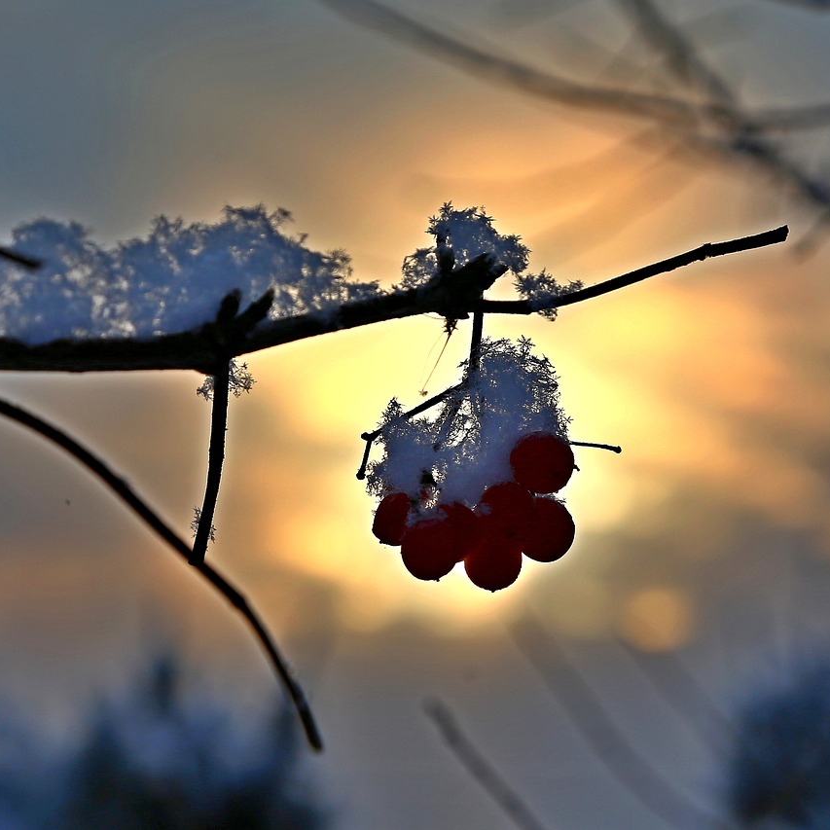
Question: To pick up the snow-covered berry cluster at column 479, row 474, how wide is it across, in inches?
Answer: about 1.3 inches

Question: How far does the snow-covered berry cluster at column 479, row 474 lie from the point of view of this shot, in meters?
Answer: about 0.184 meters

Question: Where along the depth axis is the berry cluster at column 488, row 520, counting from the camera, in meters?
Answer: about 0.185 meters

